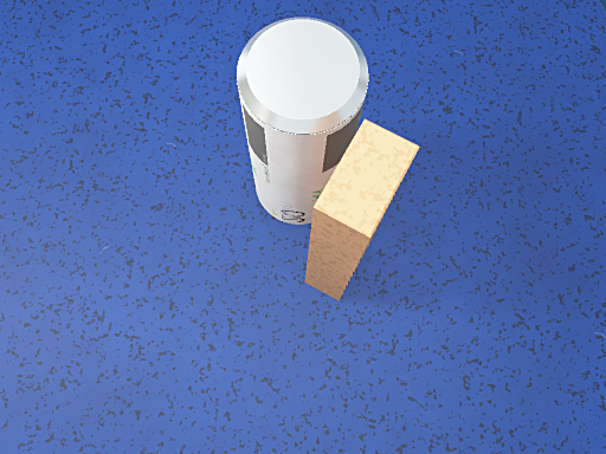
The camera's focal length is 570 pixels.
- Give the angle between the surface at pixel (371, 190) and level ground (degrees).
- About 0°.
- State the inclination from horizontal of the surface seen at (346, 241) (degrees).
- About 90°.
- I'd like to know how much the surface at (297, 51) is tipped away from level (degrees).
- About 0°.
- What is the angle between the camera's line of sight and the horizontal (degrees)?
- About 74°.
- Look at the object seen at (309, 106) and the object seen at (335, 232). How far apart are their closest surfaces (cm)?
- About 0.8 cm.
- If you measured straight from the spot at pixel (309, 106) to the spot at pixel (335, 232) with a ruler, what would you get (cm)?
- About 5.0 cm.
